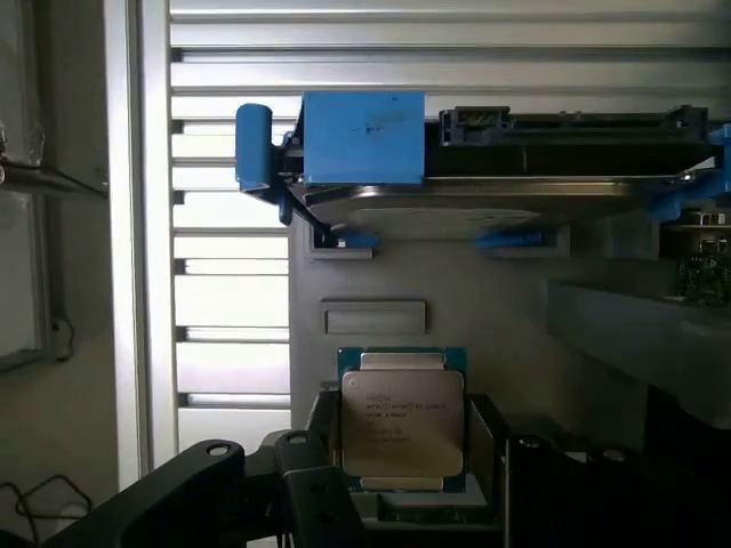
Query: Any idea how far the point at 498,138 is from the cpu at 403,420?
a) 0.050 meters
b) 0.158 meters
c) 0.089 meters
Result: c
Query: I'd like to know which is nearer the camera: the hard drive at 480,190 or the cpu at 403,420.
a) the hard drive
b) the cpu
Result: a
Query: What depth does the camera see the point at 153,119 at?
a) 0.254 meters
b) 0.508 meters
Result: a
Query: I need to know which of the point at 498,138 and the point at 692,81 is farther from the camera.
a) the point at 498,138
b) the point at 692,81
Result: b
